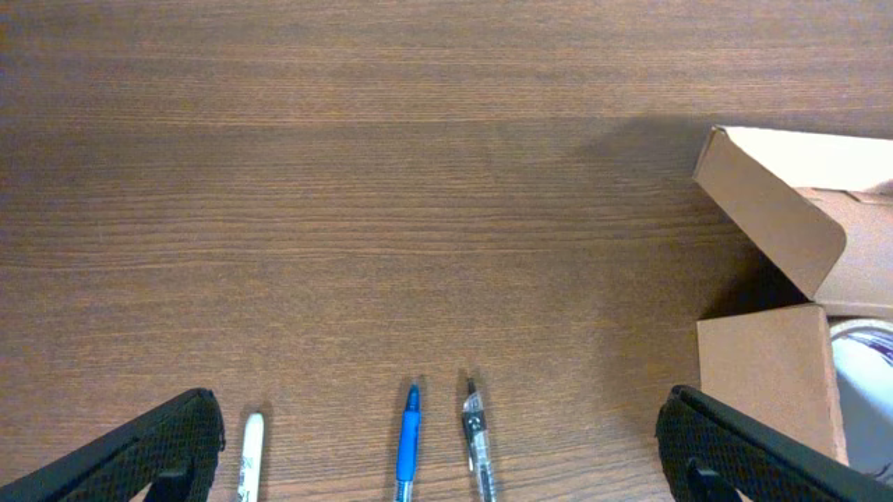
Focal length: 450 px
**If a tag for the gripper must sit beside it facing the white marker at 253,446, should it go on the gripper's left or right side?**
left

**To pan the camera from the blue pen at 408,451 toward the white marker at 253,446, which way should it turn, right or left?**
left

